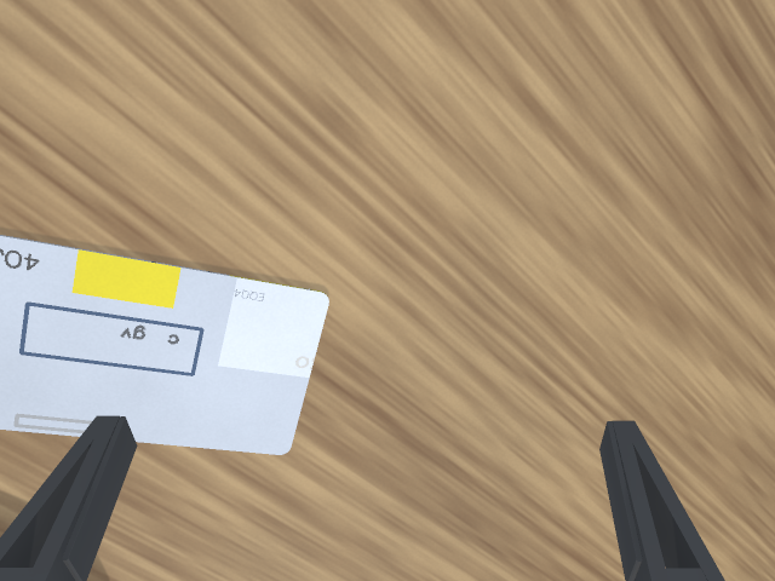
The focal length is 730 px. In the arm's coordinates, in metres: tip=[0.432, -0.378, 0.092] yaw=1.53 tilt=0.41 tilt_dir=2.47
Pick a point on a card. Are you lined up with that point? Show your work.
Card: at (135, 347)
Spot straight below the gripper: (318, 265)
Gap right in the picture ≈ -0.049 m
Gap up in the picture ≈ -0.020 m
Picture right, in the arm's axes = (cos(yaw), sin(yaw)) = (cos(1.53), sin(1.53)) = (0.041, 0.999)
Picture up, in the arm's axes = (-sin(yaw), cos(yaw)) = (-0.999, 0.041)
Move = gap right * picture right + gap up * picture up = -0.049 * (0.041, 0.999) + (-0.020) * (-0.999, 0.041) = (0.018, -0.050) m
Target = tip + move = (0.432, -0.378) + (0.018, -0.050) = (0.450, -0.428) m
Distance to move = sqrt(0.018^2 + (-0.050)^2) = 0.053 m
Lined up (within 0.02 m)? 0.053 >= 0.02, so no
